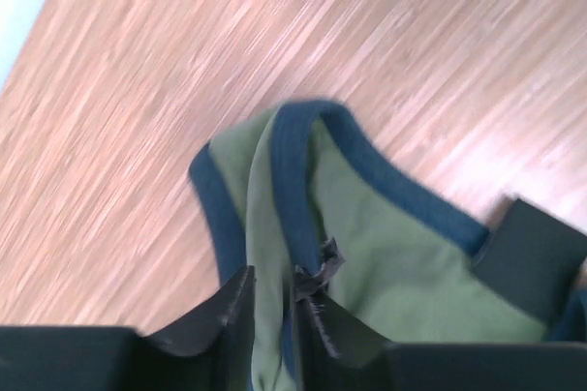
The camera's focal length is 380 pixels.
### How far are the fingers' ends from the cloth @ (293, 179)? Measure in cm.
About 4.9 centimeters

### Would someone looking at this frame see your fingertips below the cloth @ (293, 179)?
Yes

